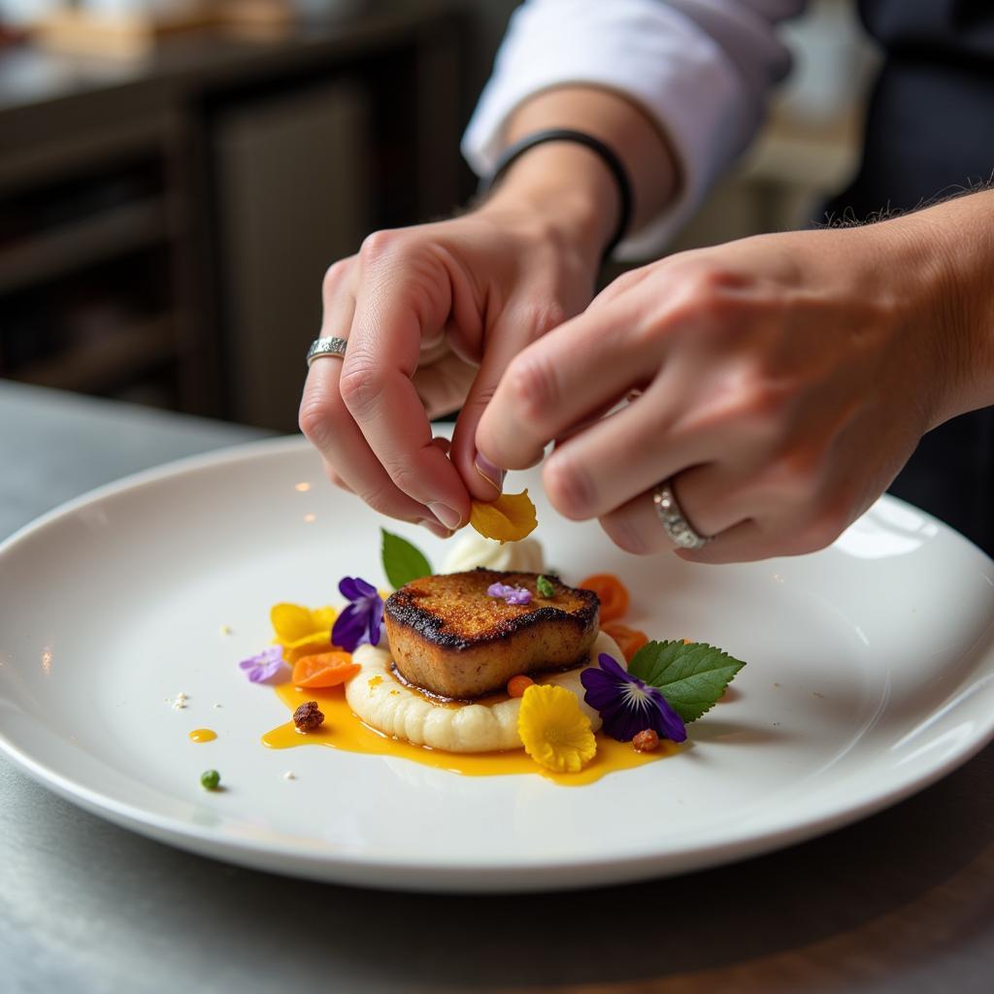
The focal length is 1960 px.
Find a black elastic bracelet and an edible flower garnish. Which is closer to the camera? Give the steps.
Black elastic bracelet: at (586, 143), depth ≈ 78.2 cm
Edible flower garnish: at (628, 703), depth ≈ 59.4 cm
Compare the depths: 59.4 < 78.2
Answer: edible flower garnish
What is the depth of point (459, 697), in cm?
61.6
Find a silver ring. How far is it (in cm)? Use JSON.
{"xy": [676, 518], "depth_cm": 55.2}
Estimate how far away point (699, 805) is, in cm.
55.0
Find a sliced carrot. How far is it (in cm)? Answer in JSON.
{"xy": [324, 669], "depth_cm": 63.1}
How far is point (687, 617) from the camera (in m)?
0.67
